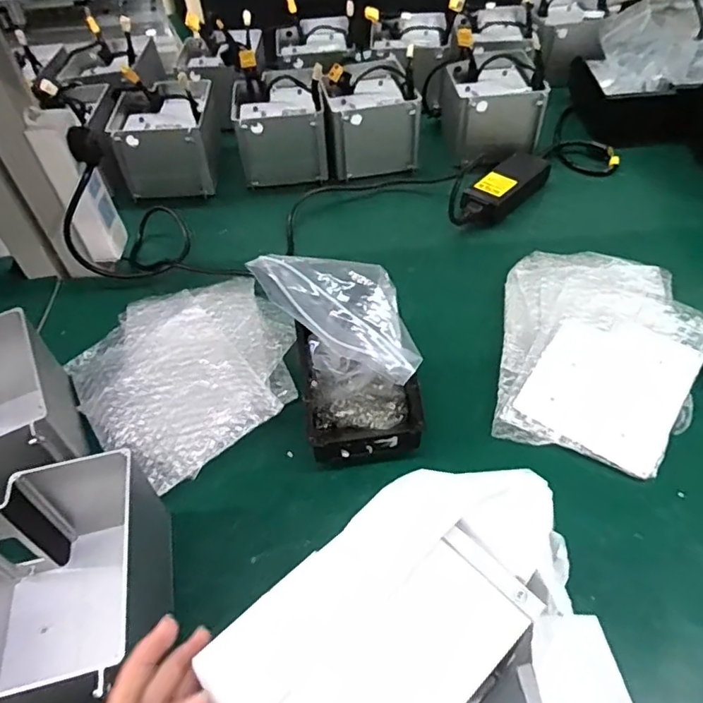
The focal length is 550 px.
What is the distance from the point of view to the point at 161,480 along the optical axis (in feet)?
1.596

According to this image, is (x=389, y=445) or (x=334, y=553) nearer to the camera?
(x=334, y=553)

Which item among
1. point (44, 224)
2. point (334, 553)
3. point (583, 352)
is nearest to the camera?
point (334, 553)

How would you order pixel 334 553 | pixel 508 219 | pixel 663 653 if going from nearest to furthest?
1. pixel 334 553
2. pixel 663 653
3. pixel 508 219

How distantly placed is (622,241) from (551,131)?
25.6cm

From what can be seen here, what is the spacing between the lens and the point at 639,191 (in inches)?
30.71

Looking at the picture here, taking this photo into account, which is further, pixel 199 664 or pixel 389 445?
pixel 389 445

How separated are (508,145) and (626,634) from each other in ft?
2.142

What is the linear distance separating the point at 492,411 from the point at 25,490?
39.8 centimetres

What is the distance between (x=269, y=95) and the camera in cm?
83.2

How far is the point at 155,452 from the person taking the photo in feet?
1.671

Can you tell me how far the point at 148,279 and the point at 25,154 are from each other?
0.178 meters

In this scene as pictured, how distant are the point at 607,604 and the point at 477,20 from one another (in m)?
0.941

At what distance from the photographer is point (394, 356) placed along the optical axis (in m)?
0.435

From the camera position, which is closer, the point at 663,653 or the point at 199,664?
the point at 199,664

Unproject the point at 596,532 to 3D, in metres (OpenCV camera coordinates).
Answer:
(0.201, 0.149, 0.452)

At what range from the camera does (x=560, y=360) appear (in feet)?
1.762

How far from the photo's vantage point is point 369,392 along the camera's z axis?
533 millimetres

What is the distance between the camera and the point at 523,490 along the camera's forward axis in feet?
1.132

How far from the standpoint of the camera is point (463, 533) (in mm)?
318

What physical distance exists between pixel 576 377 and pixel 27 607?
0.512 m

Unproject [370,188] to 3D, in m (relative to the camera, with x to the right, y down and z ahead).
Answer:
(0.027, -0.233, 0.788)

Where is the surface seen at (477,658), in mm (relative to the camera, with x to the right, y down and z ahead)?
(65, 158, 283)
